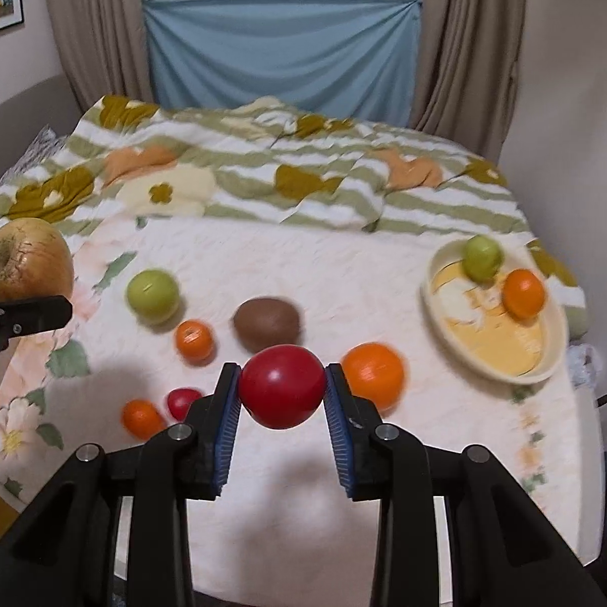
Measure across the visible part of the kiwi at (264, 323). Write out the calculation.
Physical size ≈ 6.0 cm
Edges: (233, 330), (301, 316)
Size in pixels = √((301 - 233)² + (330 - 316)²) = 69 px
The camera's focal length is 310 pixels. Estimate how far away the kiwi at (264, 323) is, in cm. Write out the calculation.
Depth = focal length × physical size / size in pixels = 310 × 6.0 / 69 = 27.0 cm
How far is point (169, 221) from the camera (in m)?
0.410
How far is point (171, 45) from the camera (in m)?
1.096
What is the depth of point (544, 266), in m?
0.464
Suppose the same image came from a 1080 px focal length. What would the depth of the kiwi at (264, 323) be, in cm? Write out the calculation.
Depth = focal length × physical size / size in pixels = 1080 × 6.0 / 69 = 93.9 cm
